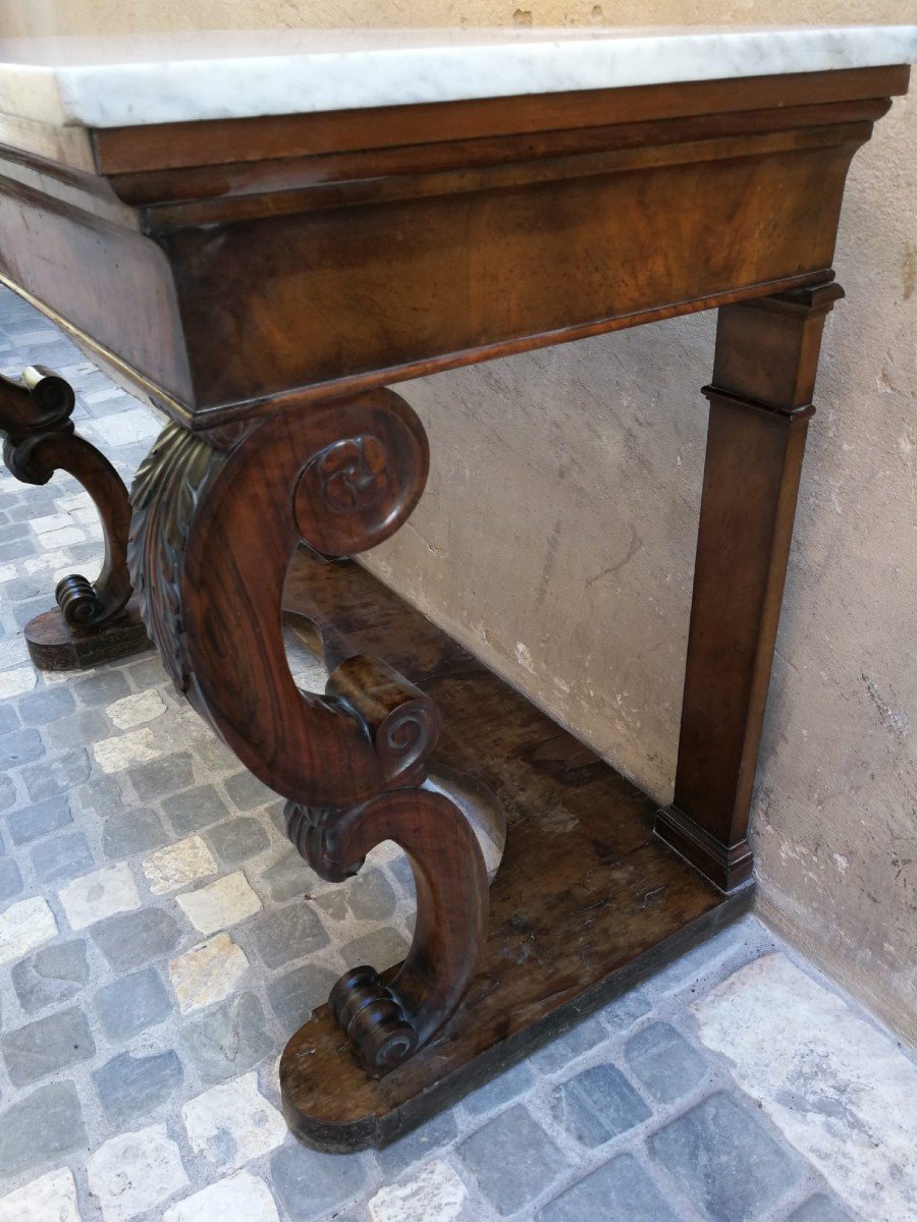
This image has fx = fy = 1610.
Query: Measure the width of the grey cobblestone at pixel (513, 1160) from the image. A rough figure will do.
Result: The grey cobblestone at pixel (513, 1160): about 10 centimeters.
Query: How far is the grey cobblestone at pixel (513, 1160) away from the carved acanthus leaf at pixel (166, 536)? A rough figure will do.
Result: About 81 centimeters apart.
